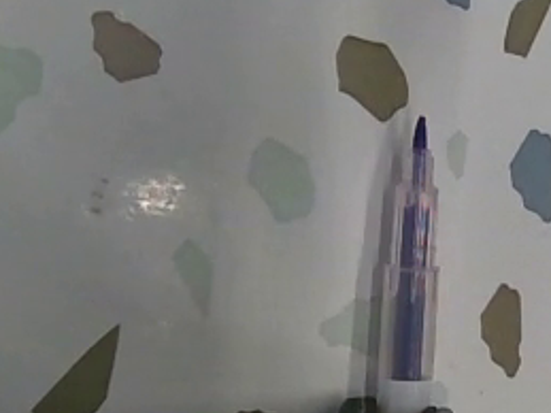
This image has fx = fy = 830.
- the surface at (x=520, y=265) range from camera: 16.4 centimetres
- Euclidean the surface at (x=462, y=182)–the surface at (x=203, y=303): 5.5 centimetres
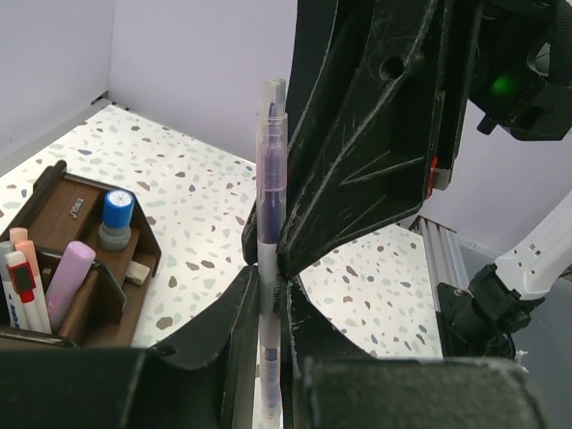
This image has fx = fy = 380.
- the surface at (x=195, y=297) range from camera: 50.3 centimetres
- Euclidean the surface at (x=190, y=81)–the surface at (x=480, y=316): 67.9 centimetres
